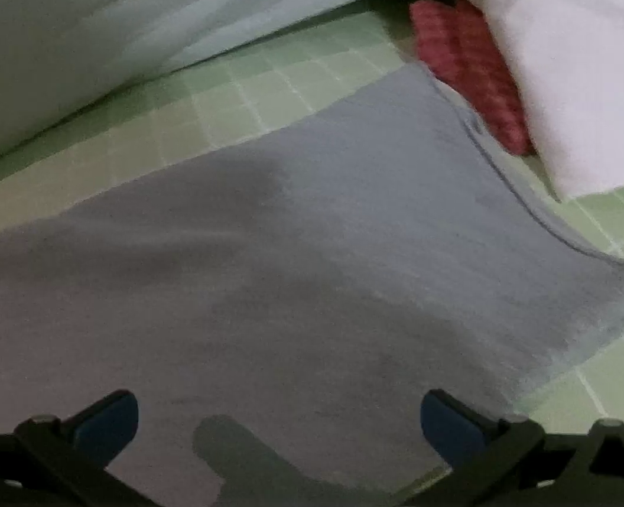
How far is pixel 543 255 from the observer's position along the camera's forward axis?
0.203 metres

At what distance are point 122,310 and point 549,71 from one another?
0.909 feet

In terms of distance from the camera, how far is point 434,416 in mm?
112

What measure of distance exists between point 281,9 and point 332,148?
0.188 m

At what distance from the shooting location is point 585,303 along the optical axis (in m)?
0.183

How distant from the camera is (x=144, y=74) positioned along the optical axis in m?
0.355

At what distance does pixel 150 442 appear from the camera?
0.530 ft

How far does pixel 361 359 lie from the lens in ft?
0.589

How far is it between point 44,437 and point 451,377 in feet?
0.493

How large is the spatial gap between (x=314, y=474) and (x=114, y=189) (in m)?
0.222

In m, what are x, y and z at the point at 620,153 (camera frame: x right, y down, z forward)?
(0.184, -0.063, 0.210)

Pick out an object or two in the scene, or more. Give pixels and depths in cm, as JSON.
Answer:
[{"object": "folded white cloth", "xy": [587, 46], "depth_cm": 21.4}, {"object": "red checked cloth", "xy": [475, 70], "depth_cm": 27.9}]

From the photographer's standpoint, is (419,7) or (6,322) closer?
(6,322)

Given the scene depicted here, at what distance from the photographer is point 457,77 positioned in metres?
0.300

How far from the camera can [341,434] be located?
0.159 m

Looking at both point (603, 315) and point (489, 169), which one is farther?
point (489, 169)

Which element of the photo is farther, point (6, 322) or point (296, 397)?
point (6, 322)

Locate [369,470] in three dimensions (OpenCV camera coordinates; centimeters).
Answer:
(2.2, 8.0, 14.9)
